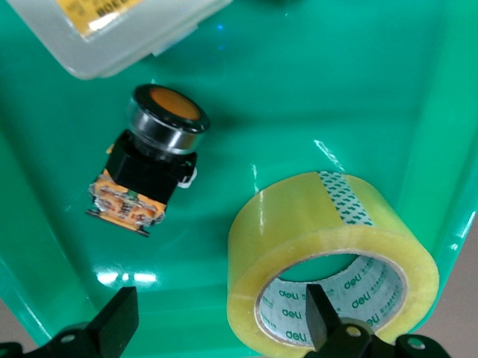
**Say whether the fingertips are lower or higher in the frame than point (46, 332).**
The fingertips are higher in the frame.

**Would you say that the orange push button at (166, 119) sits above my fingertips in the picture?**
Yes.

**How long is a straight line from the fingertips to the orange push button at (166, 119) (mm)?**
103 millimeters, roughly.

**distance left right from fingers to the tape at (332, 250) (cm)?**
Maybe 5.3 centimeters right.

